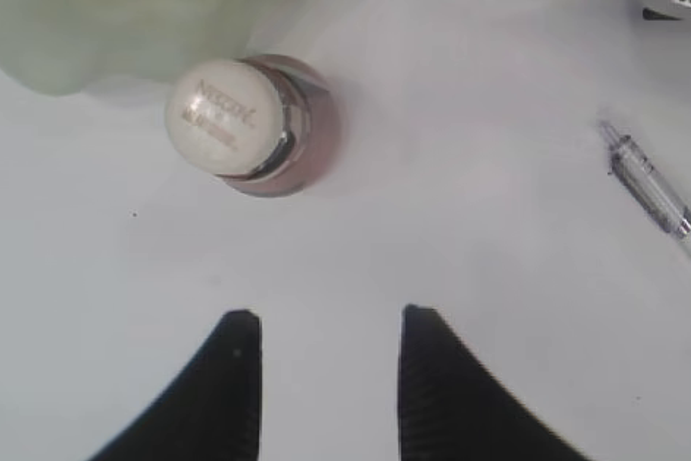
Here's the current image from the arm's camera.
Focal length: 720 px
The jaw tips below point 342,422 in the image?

No.

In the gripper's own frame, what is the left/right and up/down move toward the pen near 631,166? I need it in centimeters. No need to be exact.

14 centimetres to the right, 5 centimetres down.

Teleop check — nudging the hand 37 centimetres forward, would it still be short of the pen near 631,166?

No.

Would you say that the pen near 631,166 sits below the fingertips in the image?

No.

